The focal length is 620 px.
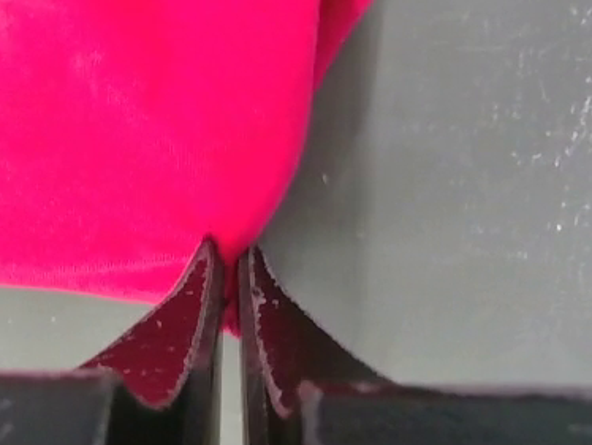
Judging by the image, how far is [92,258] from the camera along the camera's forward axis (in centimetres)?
15.3

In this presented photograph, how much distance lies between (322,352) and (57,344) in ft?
0.371

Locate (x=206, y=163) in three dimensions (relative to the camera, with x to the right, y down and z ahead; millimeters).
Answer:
(-20, -13, 136)

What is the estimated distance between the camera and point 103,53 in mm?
128

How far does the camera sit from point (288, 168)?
0.139 metres

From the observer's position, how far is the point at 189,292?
10.8 centimetres

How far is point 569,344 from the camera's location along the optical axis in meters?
0.150

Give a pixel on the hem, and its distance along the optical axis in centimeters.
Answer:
(266, 212), 14.2 centimeters

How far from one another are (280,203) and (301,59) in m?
0.035

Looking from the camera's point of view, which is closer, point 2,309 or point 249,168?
point 249,168

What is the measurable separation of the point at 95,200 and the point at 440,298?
8.5cm

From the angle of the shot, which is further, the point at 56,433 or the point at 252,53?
the point at 252,53

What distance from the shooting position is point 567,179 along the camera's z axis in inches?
5.31

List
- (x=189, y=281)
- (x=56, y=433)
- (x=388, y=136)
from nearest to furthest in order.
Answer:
(x=56, y=433) < (x=189, y=281) < (x=388, y=136)

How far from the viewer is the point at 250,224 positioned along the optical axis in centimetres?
14.3

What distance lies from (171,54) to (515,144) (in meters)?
0.076

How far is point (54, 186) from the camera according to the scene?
14.5 cm

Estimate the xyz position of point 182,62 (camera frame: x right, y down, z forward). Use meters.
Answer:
(-0.024, -0.034, 0.130)
